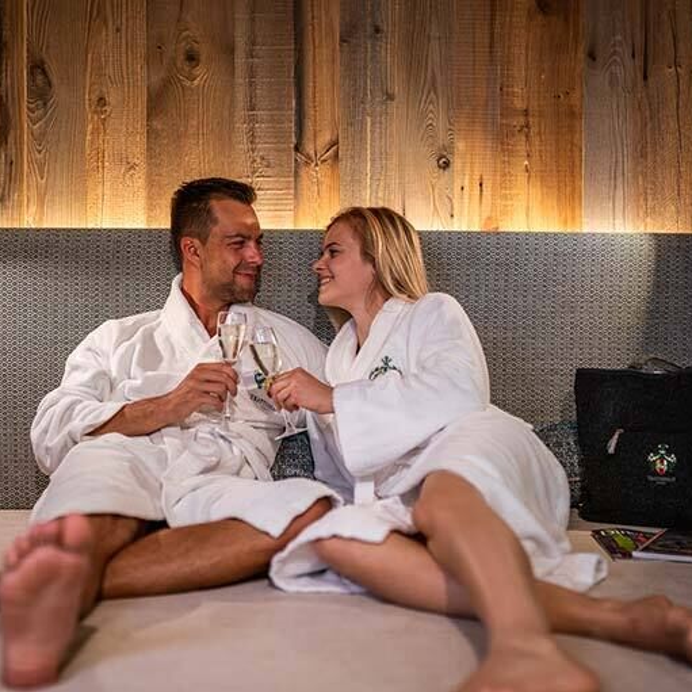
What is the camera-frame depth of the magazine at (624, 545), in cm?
200.2
